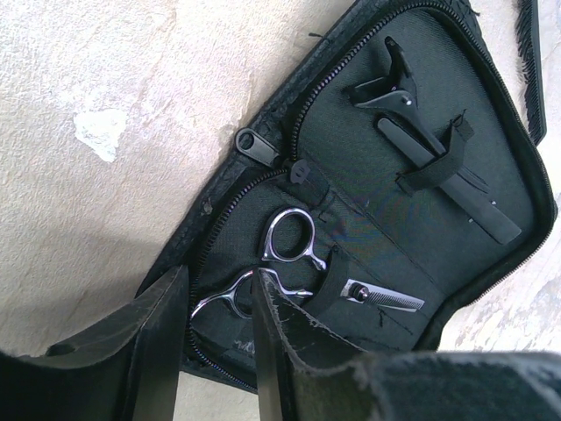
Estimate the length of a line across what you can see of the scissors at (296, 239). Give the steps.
Real size ~ 2.4 cm
Edges: (293, 261), (302, 209)
Size in pixels = sqrt((302 - 293)**2 + (261 - 209)**2) = 53 px
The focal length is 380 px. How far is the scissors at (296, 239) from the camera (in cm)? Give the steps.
Distance = focal length * real size / size in pixels = 380 * 2.4 / 53 = 17.2 cm
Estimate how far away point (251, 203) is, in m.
0.158
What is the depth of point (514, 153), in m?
0.224
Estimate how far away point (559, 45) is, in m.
0.273
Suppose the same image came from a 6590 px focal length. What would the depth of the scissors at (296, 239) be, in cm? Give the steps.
Distance = focal length * real size / size in pixels = 6590 * 2.4 / 53 = 298.4 cm
